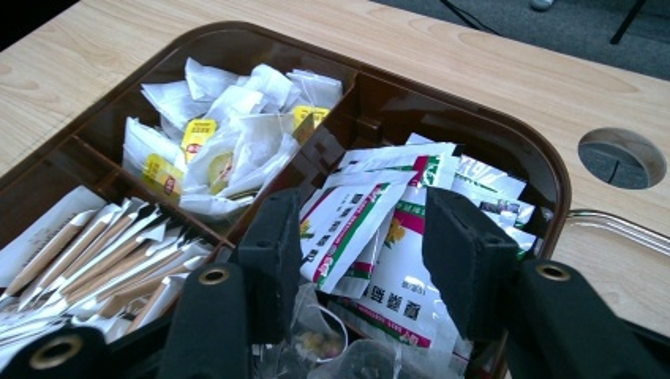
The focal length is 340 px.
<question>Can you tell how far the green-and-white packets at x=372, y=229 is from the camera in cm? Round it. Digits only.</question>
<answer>16</answer>
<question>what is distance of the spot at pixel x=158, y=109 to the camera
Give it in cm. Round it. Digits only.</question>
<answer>22</answer>
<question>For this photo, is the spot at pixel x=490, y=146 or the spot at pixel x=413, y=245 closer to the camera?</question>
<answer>spot at pixel x=413, y=245</answer>
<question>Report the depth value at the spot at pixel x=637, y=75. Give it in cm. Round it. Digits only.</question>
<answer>26</answer>
